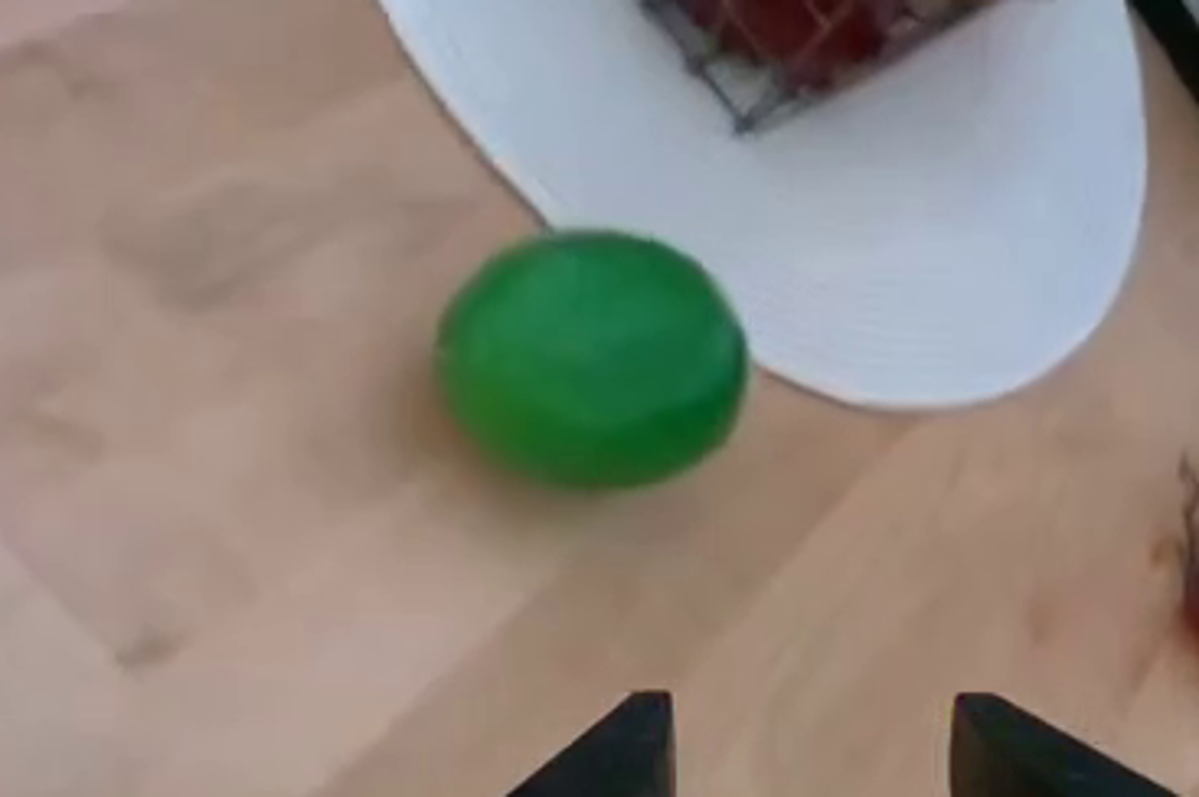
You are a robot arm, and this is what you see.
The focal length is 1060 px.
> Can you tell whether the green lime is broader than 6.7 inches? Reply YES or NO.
NO
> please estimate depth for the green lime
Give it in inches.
10.1 inches
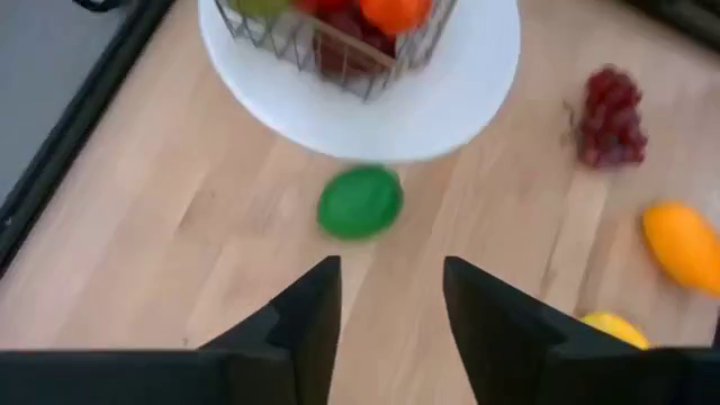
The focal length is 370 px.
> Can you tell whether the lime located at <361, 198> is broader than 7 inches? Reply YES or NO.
NO
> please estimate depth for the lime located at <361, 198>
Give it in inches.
12.8 inches
